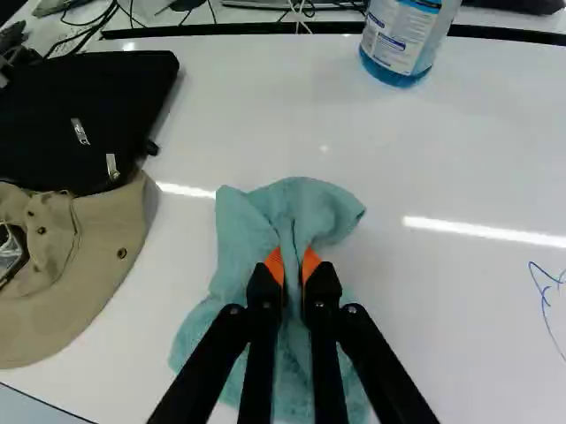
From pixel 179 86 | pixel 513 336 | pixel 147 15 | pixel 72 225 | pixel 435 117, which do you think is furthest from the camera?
pixel 147 15

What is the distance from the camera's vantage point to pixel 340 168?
0.27m

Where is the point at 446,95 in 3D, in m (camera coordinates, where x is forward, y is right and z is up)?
(0.298, 0.223, 0.177)

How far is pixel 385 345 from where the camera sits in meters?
0.10

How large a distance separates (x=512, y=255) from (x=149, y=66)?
538 mm

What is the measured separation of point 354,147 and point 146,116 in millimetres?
289

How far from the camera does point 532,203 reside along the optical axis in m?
0.23

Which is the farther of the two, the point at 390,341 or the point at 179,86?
the point at 179,86

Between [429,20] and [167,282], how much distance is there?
41.8 cm

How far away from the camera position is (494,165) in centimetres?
25.3

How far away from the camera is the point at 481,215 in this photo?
0.23 metres

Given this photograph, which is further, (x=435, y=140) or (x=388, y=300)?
(x=435, y=140)

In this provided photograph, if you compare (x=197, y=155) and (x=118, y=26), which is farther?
(x=118, y=26)

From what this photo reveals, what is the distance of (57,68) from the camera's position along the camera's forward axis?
1.091 ft

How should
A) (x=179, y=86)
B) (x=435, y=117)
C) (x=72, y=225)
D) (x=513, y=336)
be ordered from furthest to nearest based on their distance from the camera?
(x=179, y=86) → (x=435, y=117) → (x=72, y=225) → (x=513, y=336)

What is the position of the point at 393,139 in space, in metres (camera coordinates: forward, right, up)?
(0.279, 0.136, 0.106)

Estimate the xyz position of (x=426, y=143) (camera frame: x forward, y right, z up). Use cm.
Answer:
(27.2, 17.6, 9.8)

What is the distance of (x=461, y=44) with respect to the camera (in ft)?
1.10

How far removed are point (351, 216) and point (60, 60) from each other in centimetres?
54.5

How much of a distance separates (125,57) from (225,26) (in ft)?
0.62

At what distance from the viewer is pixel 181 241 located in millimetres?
249

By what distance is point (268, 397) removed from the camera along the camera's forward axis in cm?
8.3

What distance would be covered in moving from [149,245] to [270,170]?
173mm
